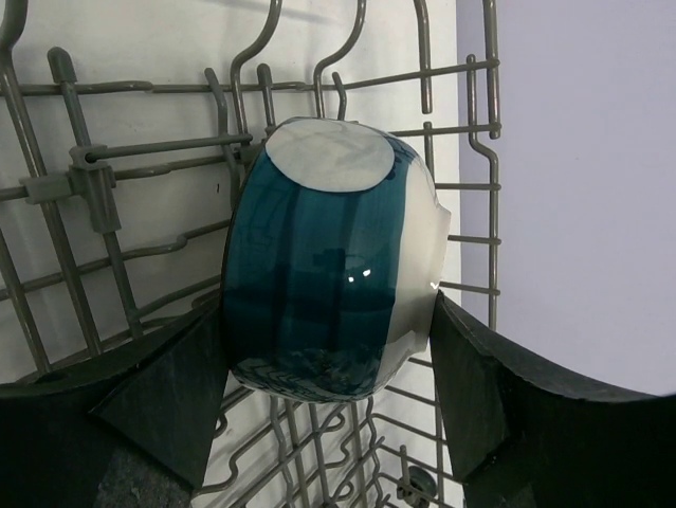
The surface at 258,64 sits 19.6 centimeters from the camera.
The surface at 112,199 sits 14.5 centimeters from the camera.
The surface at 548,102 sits 39.9 centimeters from the camera.
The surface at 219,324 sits 12.2 centimeters from the camera.
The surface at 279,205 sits 11.5 centimeters from the camera.
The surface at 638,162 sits 36.9 centimeters from the camera.
